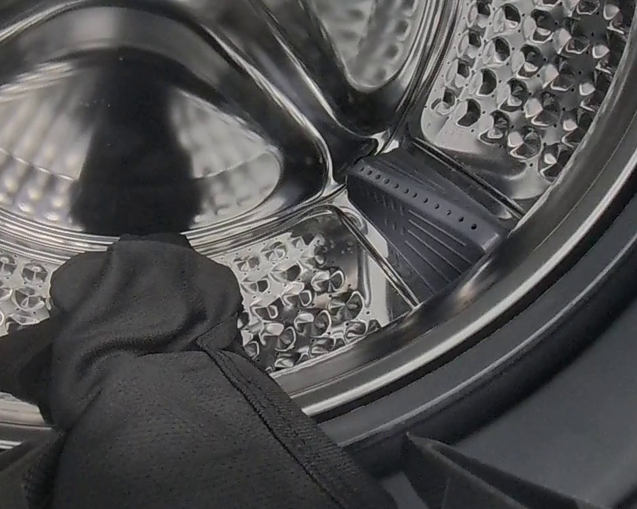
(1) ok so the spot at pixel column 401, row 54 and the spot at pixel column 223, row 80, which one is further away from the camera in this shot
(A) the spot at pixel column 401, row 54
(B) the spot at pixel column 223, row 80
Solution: (A)
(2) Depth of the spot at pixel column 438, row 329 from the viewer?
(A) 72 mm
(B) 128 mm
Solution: (B)
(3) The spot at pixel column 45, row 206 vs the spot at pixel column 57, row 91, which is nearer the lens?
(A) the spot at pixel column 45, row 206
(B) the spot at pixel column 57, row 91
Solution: (B)
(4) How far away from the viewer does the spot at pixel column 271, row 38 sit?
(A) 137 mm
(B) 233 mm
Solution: (B)
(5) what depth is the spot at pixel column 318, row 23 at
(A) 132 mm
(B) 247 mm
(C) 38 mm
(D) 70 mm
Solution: (B)
